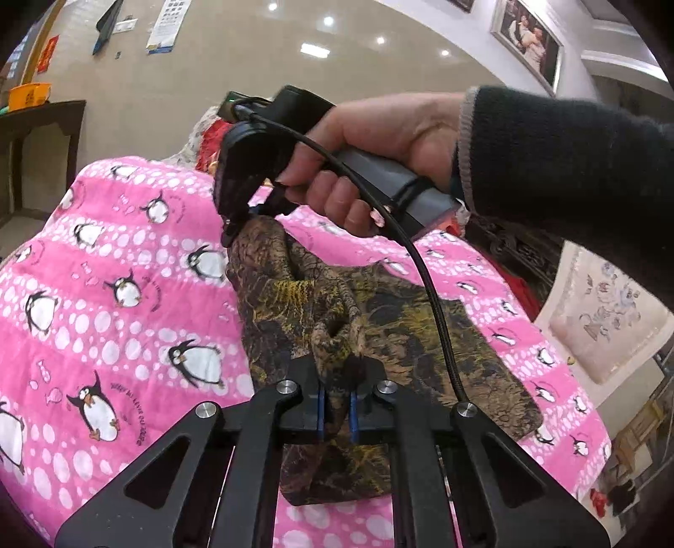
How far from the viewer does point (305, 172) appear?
0.159 m

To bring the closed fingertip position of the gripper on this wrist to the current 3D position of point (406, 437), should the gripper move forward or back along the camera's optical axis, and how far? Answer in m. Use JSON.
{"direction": "back", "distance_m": 0.073}

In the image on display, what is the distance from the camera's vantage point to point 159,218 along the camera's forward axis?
29.1cm

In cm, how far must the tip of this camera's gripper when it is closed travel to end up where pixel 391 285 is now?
26.4

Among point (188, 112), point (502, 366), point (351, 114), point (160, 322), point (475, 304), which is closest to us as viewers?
point (351, 114)

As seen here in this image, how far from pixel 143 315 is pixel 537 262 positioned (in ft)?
4.502

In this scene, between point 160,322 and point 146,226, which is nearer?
point 160,322

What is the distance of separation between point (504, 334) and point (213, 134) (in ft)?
3.256

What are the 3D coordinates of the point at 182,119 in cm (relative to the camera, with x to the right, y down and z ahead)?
(-75.1, -78.9, 96.2)

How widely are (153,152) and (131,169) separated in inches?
41.27

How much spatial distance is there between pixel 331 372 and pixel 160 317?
0.733ft

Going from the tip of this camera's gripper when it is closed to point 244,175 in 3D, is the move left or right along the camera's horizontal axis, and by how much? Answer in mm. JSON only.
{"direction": "left", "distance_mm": 60}

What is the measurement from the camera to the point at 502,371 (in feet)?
1.038

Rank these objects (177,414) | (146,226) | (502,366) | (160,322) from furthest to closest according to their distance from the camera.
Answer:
1. (502,366)
2. (146,226)
3. (160,322)
4. (177,414)

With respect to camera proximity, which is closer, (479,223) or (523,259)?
(523,259)

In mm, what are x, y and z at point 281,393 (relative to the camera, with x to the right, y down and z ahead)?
(-17, 38, 78)

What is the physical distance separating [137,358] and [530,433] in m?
0.472

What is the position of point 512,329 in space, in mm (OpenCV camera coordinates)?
(365, 106, 430)

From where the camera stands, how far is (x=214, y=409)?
0.066m

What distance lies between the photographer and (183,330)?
0.226m

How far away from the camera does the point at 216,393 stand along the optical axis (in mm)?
190

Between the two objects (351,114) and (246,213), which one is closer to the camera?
(351,114)

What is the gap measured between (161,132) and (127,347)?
132.0cm

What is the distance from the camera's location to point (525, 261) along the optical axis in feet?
3.334

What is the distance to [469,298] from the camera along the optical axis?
18.22 inches

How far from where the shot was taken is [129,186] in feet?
0.933

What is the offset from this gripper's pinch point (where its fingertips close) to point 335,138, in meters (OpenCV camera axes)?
(0.002, -0.119, 0.012)
